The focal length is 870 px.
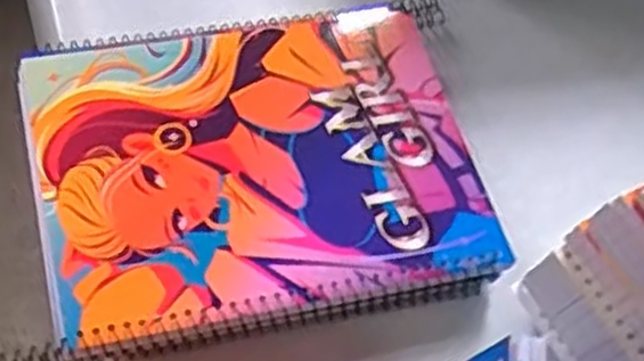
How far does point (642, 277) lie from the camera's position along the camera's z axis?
1.114 feet

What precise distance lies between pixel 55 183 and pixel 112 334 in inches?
2.89

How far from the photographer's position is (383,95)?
42.5 centimetres

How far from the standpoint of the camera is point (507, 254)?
39.7 cm

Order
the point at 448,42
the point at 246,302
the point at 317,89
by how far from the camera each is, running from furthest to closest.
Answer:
1. the point at 448,42
2. the point at 317,89
3. the point at 246,302

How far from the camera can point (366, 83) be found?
1.398 feet

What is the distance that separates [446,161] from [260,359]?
0.417ft

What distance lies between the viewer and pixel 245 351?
1.227 ft

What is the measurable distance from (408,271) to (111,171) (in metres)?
0.14

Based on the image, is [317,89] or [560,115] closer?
[317,89]

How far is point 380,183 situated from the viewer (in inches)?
15.77

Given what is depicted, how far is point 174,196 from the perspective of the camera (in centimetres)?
37.7

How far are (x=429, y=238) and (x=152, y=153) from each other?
0.425ft

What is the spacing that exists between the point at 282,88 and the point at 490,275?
12.9 centimetres

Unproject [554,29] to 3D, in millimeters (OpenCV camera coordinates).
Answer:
(130, -85, 505)

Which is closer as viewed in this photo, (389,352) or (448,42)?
(389,352)

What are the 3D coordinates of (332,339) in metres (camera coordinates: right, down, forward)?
(0.004, 0.070, 0.385)

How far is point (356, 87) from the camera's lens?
0.42 meters

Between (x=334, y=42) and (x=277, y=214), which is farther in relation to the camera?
(x=334, y=42)

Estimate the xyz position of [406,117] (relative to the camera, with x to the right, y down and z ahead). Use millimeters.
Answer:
(40, -30, 421)

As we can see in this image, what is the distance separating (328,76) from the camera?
0.42 meters

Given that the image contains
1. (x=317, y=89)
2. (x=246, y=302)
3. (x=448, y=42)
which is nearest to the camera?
(x=246, y=302)

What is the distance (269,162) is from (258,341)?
0.08 meters
